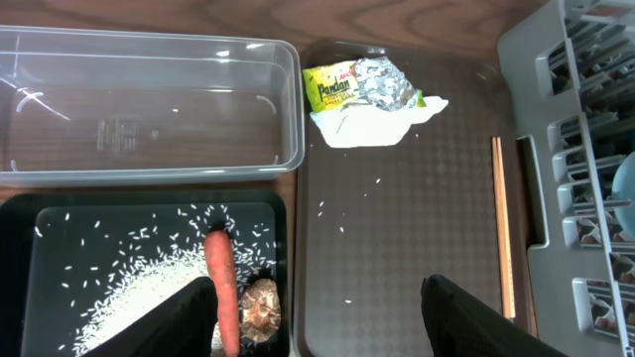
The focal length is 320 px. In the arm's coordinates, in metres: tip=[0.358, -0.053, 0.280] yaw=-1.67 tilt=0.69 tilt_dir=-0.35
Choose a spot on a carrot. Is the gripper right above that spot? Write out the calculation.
Carrot: pixel (219, 253)
Spot straight below the gripper: (267, 257)
Offset right in the picture ≈ -0.050 m
Offset up in the picture ≈ 0.004 m
Picture right, in the arm's axes = (cos(yaw), sin(yaw)) = (cos(-1.67), sin(-1.67)) = (-0.099, -0.995)
Picture up, in the arm's axes = (-sin(yaw), cos(yaw)) = (0.995, -0.099)
Move = offset right × picture right + offset up × picture up = -0.050 × (-0.099, -0.995) + 0.004 × (0.995, -0.099) = (0.009, 0.049) m
New position = tip + move = (0.358, -0.053) + (0.009, 0.049) = (0.367, -0.004) m
Length of the move = √(0.009² + 0.049²) = 0.050 m
Lined up (within 0.02 m)? 0.050 ≥ 0.02, so no
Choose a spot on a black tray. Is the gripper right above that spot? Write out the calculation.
Black tray: pixel (41, 316)
Spot straight below the gripper: (267, 257)
Offset right in the picture ≈ -0.219 m
Offset up in the picture ≈ -0.059 m
Picture right, in the arm's axes = (cos(yaw), sin(yaw)) = (cos(-1.67), sin(-1.67)) = (-0.099, -0.995)
Picture up, in the arm's axes = (-sin(yaw), cos(yaw)) = (0.995, -0.099)
Move = offset right × picture right + offset up × picture up = -0.219 × (-0.099, -0.995) + (-0.059) × (0.995, -0.099) = (-0.037, 0.224) m
New position = tip + move = (0.358, -0.053) + (-0.037, 0.224) = (0.321, 0.171) m
Length of the move = √((-0.037)² + 0.224²) = 0.227 m
Lined up (within 0.02 m)? 0.227 ≥ 0.02, so no
